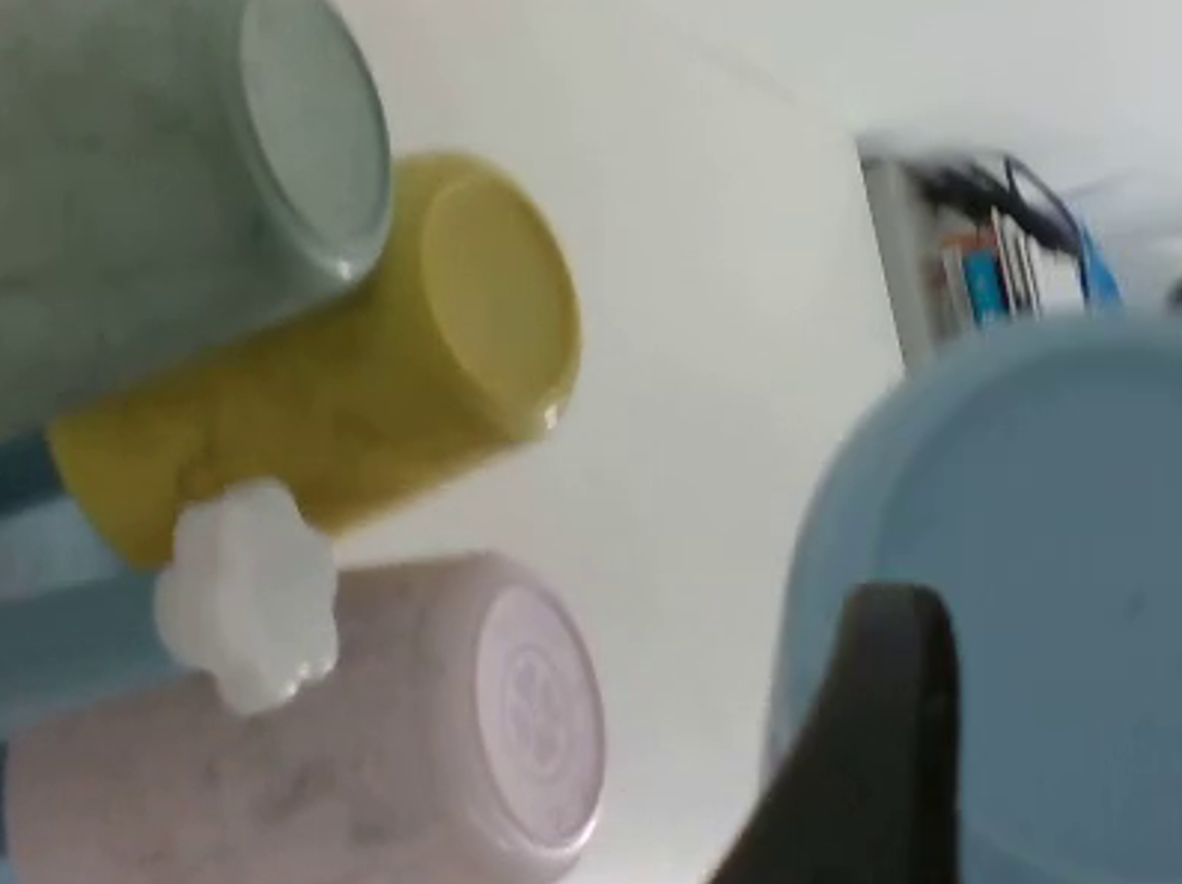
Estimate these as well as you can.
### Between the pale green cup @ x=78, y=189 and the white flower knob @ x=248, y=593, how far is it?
68 mm

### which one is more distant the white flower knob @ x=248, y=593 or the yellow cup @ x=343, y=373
Farther: the yellow cup

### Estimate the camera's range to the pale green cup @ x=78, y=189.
The pale green cup @ x=78, y=189 sits about 274 mm away.

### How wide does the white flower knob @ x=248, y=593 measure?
28 mm wide.

